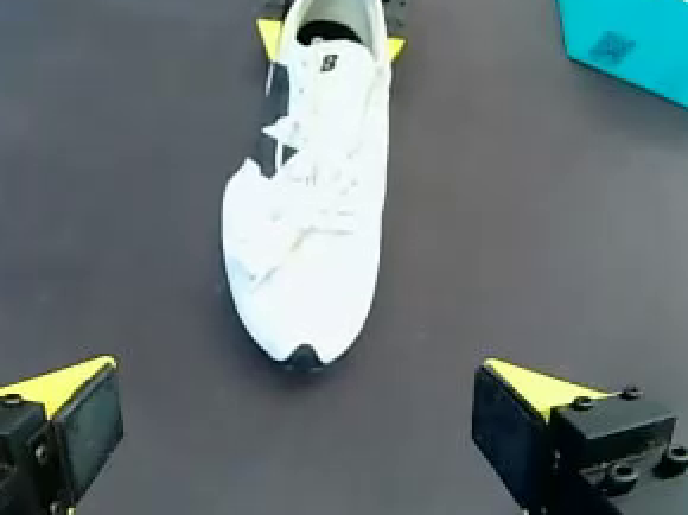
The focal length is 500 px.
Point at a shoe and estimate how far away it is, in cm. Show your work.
Location: (304, 198)
Opposite edges: (255, 153), (385, 164)
Size in the image = √((385 − 255)² + (164 − 153)²) = 130 px
Real size ≈ 8.4 cm
Distance from the camera = focal length × real size / size in the image = 500 × 8.4 / 130 = 32.3 cm
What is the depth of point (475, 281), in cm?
36.7
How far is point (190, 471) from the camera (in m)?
0.291
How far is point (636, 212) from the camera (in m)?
0.411
